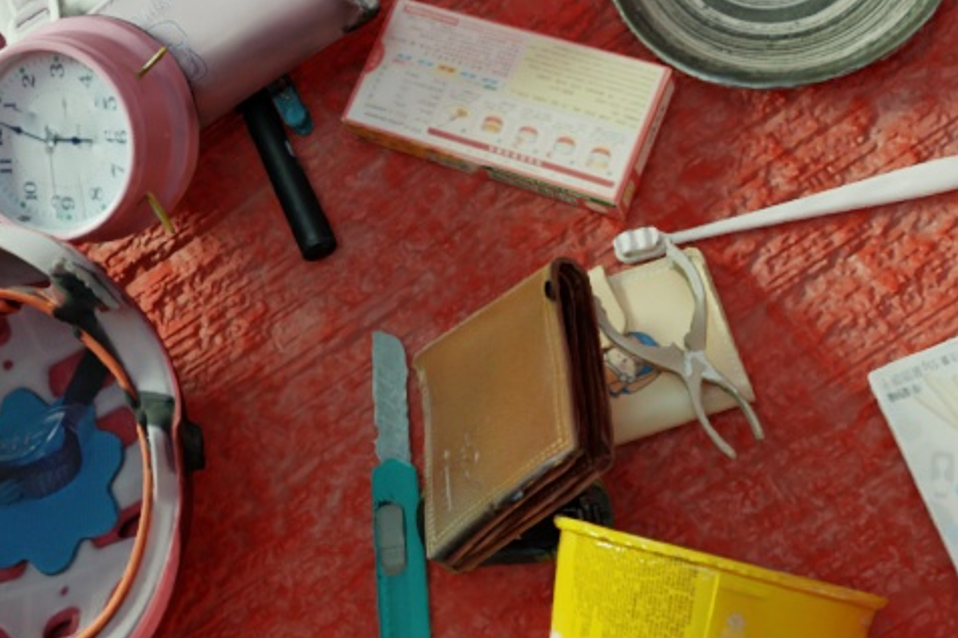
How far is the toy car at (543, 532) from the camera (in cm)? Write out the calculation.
Opposite edges: (484, 565), (602, 483)
Real span across the view ≈ 6.7 cm
Span in pixels = √((602 - 484)² + (565 - 483)²) = 144 px
Focal length ≈ 1850 px
Depth = focal length × real span / span in pixels = 1850 × 6.7 / 144 = 86.1 cm
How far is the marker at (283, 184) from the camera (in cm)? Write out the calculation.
Opposite edges: (252, 94), (324, 258)
Real span across the view ≈ 9.5 cm
Span in pixels = √((324 - 252)² + (258 - 94)²) = 179 px
Depth = focal length × real span / span in pixels = 1850 × 9.5 / 179 = 98.2 cm
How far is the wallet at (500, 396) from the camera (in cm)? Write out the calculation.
Opposite edges: (569, 260), (450, 570)
Real span across the view ≈ 14.8 cm
Span in pixels = √((569 - 450)² + (570 - 260)²) = 332 px
Depth = focal length × real span / span in pixels = 1850 × 14.8 / 332 = 82.5 cm
